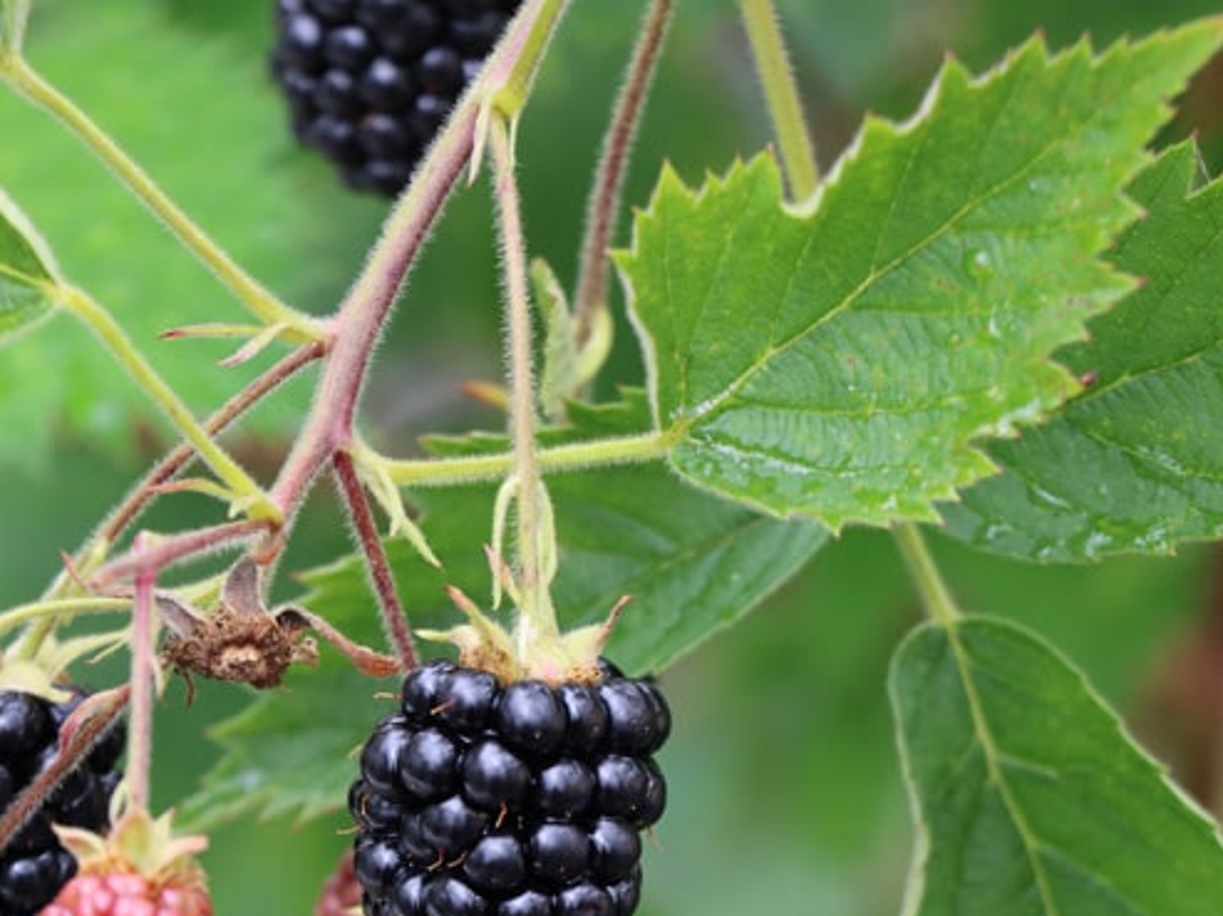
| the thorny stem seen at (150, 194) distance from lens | 23.6 centimeters |
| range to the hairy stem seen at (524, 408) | 22.2 centimeters |
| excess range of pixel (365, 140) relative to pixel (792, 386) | 4.5 centimeters |
